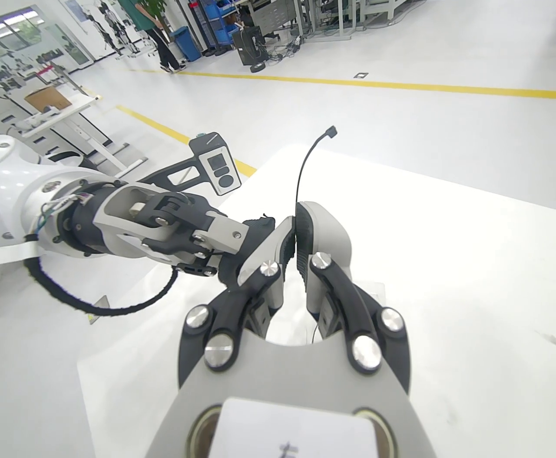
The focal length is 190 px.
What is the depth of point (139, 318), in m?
0.332
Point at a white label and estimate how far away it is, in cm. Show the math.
Position in the image: (249, 428)
Edges: (216, 428), (373, 428)
Span in pixels = 373 - 216 = 157 px
Real span: about 3.5 cm
Distance from the camera = focal length * real span / span in pixels = 190 * 3.5 / 157 = 4.2 cm
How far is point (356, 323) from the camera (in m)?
0.065
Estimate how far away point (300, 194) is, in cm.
41.3
